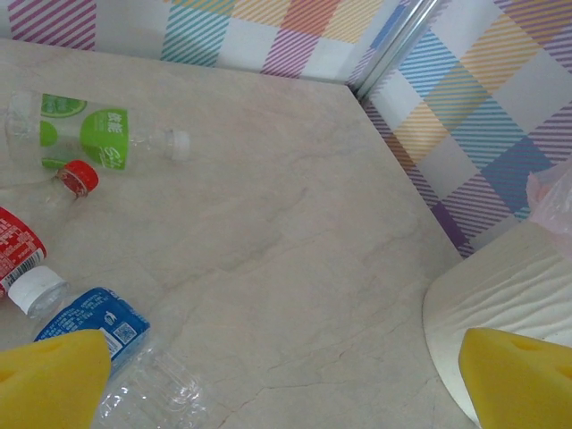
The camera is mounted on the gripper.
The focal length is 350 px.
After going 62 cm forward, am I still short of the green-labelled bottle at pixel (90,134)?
No

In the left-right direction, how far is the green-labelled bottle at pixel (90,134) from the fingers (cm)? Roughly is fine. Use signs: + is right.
-17

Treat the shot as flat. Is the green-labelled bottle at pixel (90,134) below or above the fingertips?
Above

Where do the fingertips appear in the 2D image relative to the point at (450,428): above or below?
Above

